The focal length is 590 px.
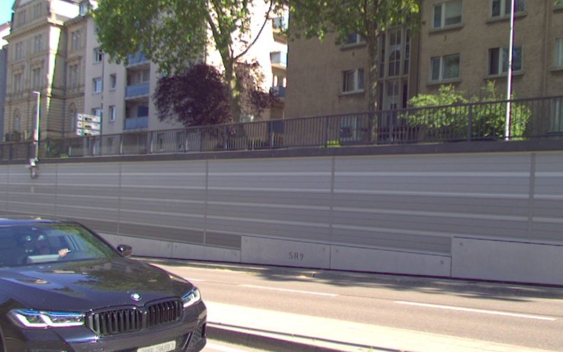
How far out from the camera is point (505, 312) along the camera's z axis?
980cm

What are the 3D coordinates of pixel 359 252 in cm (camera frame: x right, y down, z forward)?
(224, 210, 1657)

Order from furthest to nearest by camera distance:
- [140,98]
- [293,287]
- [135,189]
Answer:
1. [140,98]
2. [135,189]
3. [293,287]

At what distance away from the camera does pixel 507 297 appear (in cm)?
1252

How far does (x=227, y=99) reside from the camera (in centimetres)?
3759

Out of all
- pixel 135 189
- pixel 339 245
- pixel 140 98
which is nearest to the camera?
pixel 339 245

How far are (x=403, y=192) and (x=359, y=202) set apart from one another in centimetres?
148

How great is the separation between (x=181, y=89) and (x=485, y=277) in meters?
29.9

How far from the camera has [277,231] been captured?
19.0 meters

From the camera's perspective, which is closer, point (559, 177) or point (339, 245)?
point (559, 177)

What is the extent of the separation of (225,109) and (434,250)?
1013 inches

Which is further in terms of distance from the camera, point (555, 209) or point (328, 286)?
point (328, 286)

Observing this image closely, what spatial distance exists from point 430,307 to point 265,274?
860 centimetres

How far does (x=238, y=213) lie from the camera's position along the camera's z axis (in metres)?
20.4

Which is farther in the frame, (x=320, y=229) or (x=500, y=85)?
(x=500, y=85)

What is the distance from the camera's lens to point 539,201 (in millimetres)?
13145

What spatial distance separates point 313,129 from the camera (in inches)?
1463

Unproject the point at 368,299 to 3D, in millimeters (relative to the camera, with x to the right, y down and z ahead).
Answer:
(1734, 2385, 11520)

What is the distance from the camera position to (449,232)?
14.7 meters

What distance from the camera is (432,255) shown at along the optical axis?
49.2ft

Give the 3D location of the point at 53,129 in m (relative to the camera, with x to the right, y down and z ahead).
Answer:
(-23.11, -4.54, 61.85)

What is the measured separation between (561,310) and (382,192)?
6633 millimetres

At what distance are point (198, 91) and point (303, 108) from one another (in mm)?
6629
